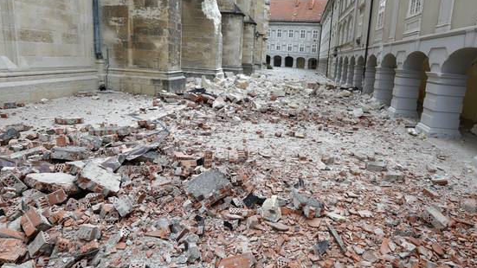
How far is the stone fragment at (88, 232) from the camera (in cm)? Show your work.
Opposite edges: (77, 232), (100, 232)
Physical span ≈ 23.1 cm
Span in the image = 100 - 77 = 23 px
Focal length ≈ 270 px
Distance from the camera = focal length · physical span / span in the image = 270 · 23.1 / 23 = 271.2 cm
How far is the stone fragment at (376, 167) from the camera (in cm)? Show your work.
Opposite edges: (365, 165), (386, 167)
Physical span ≈ 39.8 cm
Span in the image = √((386 - 365)² + (167 - 165)²) = 21 px
Distance from the camera = focal length · physical span / span in the image = 270 · 39.8 / 21 = 511.7 cm
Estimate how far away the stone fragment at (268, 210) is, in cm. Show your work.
Opposite edges: (273, 195), (273, 222)
Physical span ≈ 34.6 cm
Span in the image = 222 - 195 = 27 px
Distance from the camera = focal length · physical span / span in the image = 270 · 34.6 / 27 = 346.0 cm
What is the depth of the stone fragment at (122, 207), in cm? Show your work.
Opposite edges: (118, 197), (129, 213)
Physical span ≈ 22.8 cm
Span in the image = √((129 - 118)² + (213 - 197)²) = 19 px
Distance from the camera = focal length · physical span / span in the image = 270 · 22.8 / 19 = 324.0 cm
